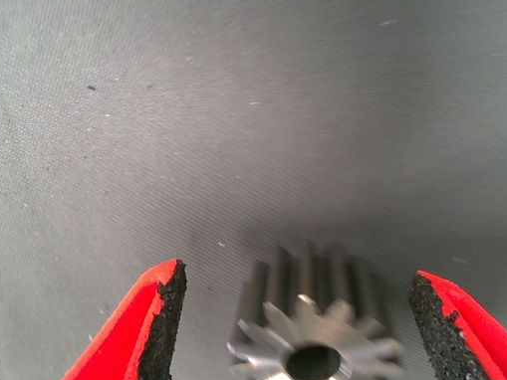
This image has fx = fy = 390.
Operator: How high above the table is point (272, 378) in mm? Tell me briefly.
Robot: It's 26 millimeters up.
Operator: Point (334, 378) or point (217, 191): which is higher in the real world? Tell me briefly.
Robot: Point (334, 378) is higher.
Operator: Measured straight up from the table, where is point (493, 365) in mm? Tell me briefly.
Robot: It's 39 millimeters up.
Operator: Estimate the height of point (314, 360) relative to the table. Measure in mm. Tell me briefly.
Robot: It's 22 millimeters up.
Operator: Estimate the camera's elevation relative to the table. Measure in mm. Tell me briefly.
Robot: The camera is at 89 millimeters.
